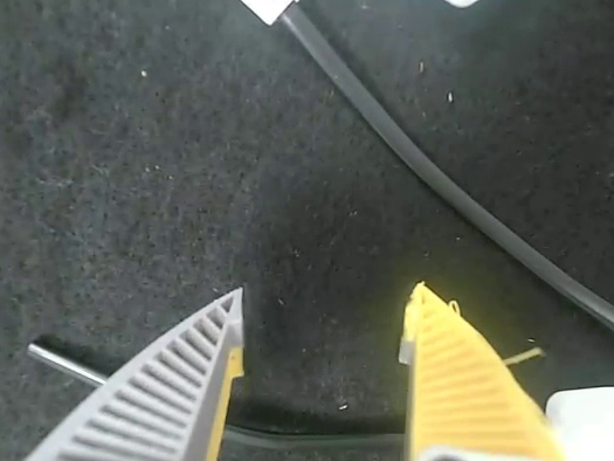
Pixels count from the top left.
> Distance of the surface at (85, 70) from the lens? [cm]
11.6
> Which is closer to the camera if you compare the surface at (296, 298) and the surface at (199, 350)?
surface at (199, 350)
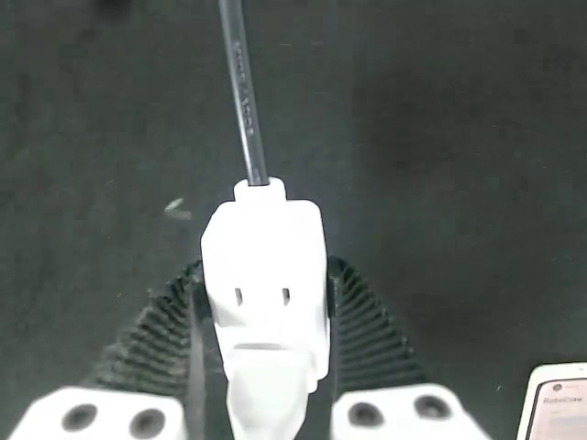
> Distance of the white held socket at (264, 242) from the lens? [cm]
11.2
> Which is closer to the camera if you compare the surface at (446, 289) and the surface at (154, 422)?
surface at (154, 422)
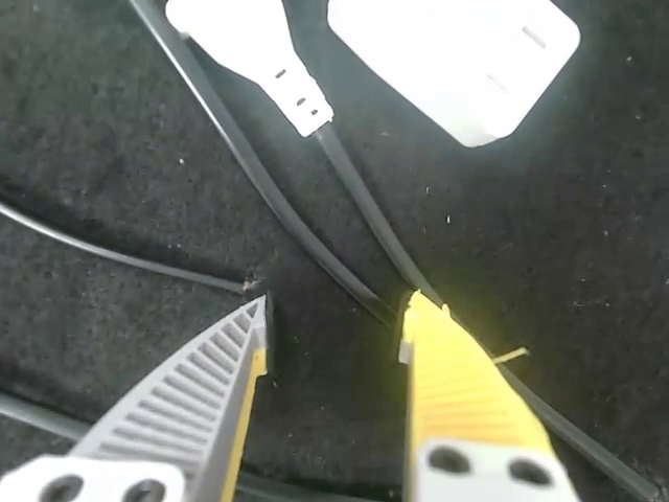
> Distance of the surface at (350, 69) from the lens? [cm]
11.2
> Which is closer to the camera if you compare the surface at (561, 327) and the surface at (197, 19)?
surface at (197, 19)
